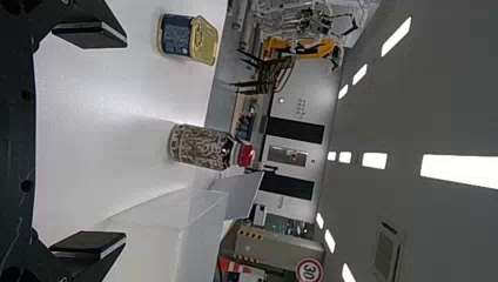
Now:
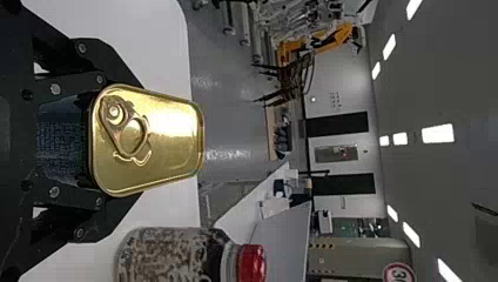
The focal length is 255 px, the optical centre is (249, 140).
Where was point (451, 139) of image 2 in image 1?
[383, 167]
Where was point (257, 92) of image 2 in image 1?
[234, 76]
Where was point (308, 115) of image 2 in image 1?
[272, 114]
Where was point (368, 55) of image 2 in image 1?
[340, 76]
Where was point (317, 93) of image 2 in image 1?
[287, 96]
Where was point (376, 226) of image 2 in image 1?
[303, 229]
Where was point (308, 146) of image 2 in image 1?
[264, 141]
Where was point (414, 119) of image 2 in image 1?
[361, 143]
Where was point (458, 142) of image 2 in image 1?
[388, 171]
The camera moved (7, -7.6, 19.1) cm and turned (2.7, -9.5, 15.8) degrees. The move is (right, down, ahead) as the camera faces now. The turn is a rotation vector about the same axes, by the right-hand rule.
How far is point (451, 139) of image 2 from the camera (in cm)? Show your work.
Same point in image 1: (383, 167)
Lens distortion: small
Without the rotation = (383, 167) rotated by (-2.7, 9.5, -15.8) degrees = (447, 135)
Disparity in x = 447 - 451 = -4 px, too small to triangulate
Depth by eye: about 377.1 cm
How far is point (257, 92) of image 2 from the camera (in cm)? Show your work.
Same point in image 1: (234, 76)
Lens distortion: small
Without the rotation = (234, 76) rotated by (-2.7, 9.5, -15.8) degrees = (261, 89)
Disparity in x = 261 - 257 = 4 px, too small to triangulate
Depth by eye: about 431.3 cm
